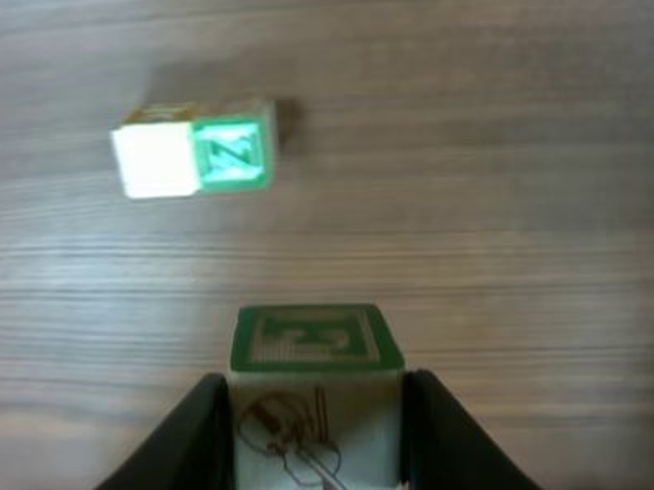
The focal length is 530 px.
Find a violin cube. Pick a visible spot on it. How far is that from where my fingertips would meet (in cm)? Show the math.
Where the fingertips would meet: pixel (315, 401), depth ≈ 9.5 cm
Violin cube: pixel (315, 356), depth ≈ 8.9 cm
Forward = object depth - fingertip depth = 8.9 - 9.5 = -0.6 cm
Right of the fingertips ≈ 0.0 cm
Down from the fingertips ≈ -1.0 cm
Straight-line distance = √(forward² + right² + down²) = √((-0.6)² + 0.0² + (-1.0)²) = 1.2 cm
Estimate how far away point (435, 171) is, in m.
0.248
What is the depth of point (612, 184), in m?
0.247
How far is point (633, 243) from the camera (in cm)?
26.2
